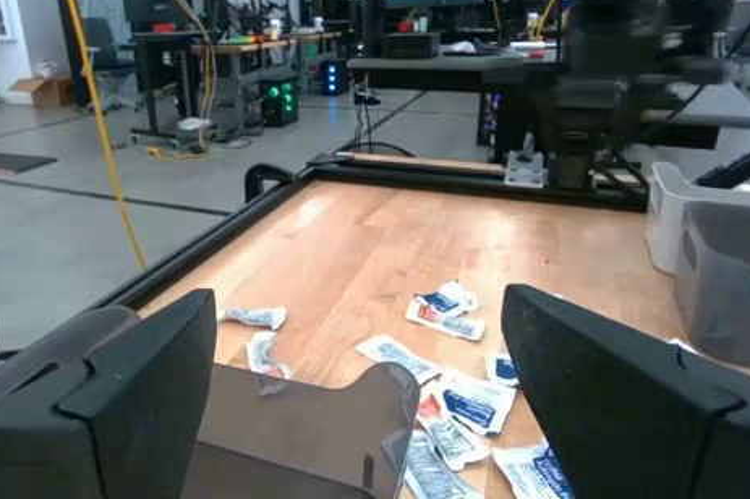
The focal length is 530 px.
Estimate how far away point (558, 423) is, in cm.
8.7
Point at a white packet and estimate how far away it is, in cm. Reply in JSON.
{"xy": [384, 350], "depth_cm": 39.7}
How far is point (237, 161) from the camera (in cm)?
403.2
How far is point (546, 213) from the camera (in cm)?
65.8
